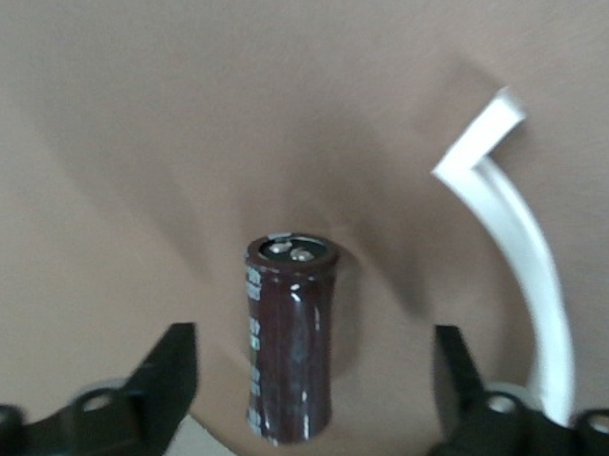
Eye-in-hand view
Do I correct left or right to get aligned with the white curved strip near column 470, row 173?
right
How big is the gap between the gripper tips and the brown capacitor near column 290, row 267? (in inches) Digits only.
1.3
